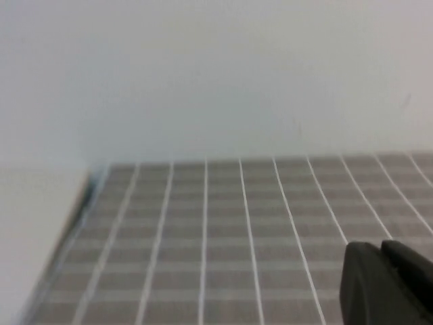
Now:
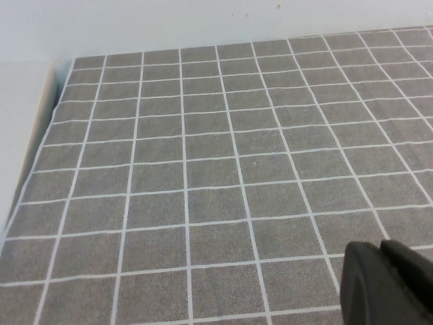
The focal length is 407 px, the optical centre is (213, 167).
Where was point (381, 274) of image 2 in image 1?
on the gripper
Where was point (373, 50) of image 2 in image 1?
[388, 172]
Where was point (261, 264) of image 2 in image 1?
out of view
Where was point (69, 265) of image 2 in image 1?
out of view
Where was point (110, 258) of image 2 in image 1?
out of view
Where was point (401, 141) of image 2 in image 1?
hidden
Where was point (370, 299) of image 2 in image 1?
on the gripper
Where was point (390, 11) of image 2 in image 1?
[403, 136]
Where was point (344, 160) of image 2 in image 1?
hidden
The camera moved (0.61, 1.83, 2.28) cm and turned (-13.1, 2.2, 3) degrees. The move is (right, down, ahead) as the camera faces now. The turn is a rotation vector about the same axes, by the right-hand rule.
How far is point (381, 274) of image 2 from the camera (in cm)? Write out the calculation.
Same point in image 1: it moves with the camera, so can't triangulate
Depth by eye ≈ 9.0 cm
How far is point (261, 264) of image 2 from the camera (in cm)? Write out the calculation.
Same point in image 1: out of view, so can't triangulate
Depth by eye ≈ 29.2 cm
